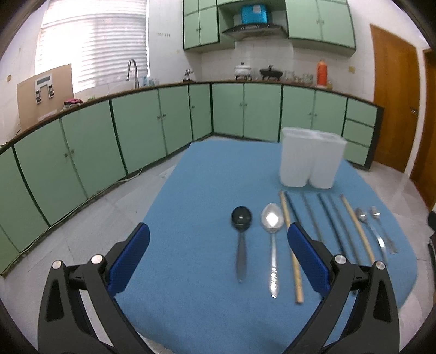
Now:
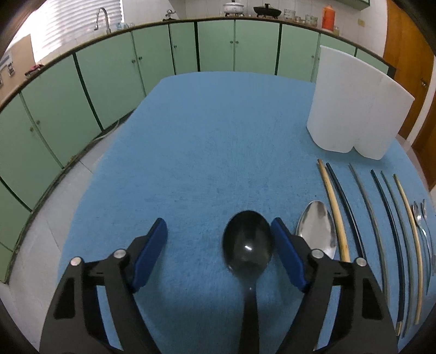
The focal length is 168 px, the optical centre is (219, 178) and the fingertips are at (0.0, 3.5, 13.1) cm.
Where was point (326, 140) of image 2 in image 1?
[288, 180]
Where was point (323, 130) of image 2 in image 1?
[286, 175]
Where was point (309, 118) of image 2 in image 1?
[280, 169]
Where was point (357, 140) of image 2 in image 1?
[308, 178]
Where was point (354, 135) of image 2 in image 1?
[304, 175]
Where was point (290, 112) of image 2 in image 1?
[270, 167]
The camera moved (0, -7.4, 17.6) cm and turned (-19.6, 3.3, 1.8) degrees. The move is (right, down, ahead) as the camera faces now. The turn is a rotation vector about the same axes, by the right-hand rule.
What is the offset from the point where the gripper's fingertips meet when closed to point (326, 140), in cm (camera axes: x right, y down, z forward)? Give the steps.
Same point in image 1: (288, 180)
Lens distortion: too large to triangulate
Depth by eye ~ 17.4 cm
Right of the camera ~ 13.3 cm
Down from the camera ~ -4.8 cm
Offset = (right, down, depth) - fingertips = (13.3, -4.8, 17.4) - (0.0, 3.5, 13.1) = (13.3, -8.3, 4.3) cm
Would the fingertips close on that exact spot? no
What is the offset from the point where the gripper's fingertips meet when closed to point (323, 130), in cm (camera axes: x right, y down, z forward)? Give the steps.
Same point in image 1: (286, 175)
Lens distortion: too large to triangulate
Depth by eye ~ 17.0 cm
Right of the camera ~ 12.7 cm
Down from the camera ~ -5.9 cm
Offset = (right, down, depth) - fingertips = (12.7, -5.9, 17.0) - (0.0, 3.5, 13.1) = (12.7, -9.4, 3.9) cm
Would the fingertips close on that exact spot? no
